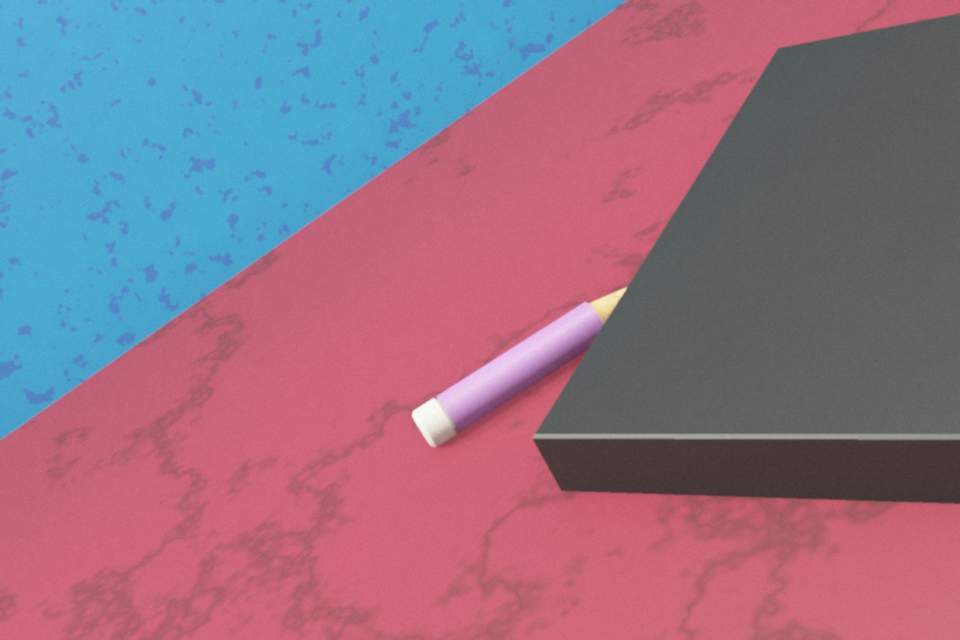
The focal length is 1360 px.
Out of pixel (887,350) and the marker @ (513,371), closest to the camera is pixel (887,350).
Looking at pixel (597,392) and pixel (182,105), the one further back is pixel (182,105).
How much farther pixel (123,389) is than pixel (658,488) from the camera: 7.6 inches.
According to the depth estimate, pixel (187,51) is 26.7 inches from the camera.
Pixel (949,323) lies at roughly 12.0 inches from the camera.
